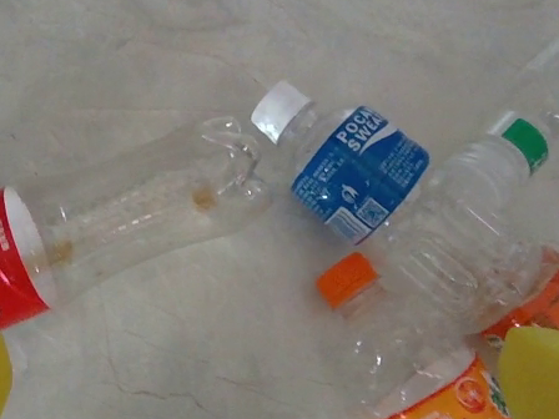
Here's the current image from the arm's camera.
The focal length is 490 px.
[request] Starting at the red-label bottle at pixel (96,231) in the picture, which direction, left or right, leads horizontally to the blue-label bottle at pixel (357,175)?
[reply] right
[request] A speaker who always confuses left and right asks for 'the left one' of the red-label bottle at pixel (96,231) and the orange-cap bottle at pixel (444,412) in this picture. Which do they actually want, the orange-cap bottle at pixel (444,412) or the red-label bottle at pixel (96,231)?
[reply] the orange-cap bottle
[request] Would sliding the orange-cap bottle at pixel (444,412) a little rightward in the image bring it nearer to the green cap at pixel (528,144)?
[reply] yes
